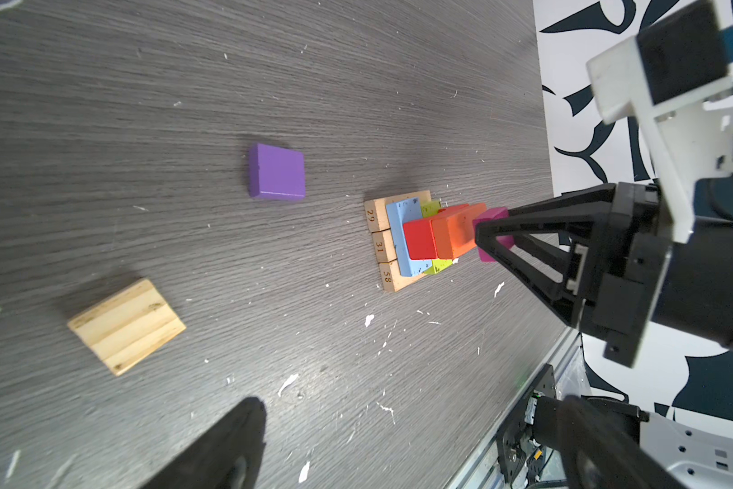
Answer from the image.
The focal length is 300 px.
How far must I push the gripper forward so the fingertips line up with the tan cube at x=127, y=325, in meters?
0.05 m
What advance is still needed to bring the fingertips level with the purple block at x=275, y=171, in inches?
5 in
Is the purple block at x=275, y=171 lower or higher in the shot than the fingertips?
Higher
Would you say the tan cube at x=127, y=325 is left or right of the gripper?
Left
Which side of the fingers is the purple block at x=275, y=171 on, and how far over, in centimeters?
Left by 8 cm
